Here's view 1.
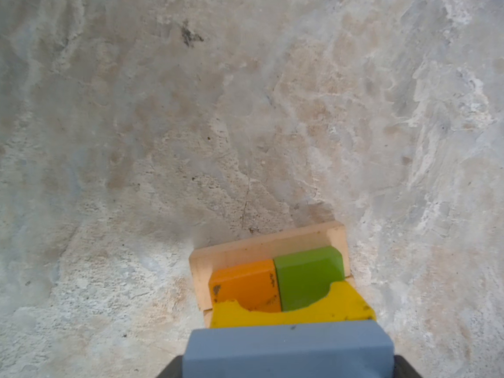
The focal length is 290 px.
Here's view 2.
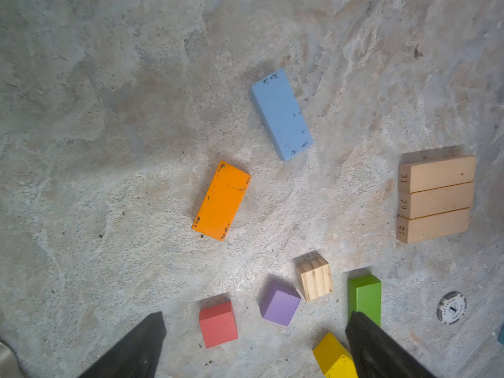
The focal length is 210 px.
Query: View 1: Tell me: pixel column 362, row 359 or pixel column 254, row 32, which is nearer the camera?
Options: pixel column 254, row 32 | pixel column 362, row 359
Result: pixel column 362, row 359
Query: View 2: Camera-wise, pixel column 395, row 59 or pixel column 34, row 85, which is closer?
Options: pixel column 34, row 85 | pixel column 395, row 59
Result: pixel column 34, row 85
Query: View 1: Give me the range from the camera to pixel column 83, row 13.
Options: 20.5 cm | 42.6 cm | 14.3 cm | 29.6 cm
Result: 14.3 cm
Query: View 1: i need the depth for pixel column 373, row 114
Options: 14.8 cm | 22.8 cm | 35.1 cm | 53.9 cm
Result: 14.8 cm
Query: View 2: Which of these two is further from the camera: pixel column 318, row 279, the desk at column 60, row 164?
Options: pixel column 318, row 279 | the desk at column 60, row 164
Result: pixel column 318, row 279
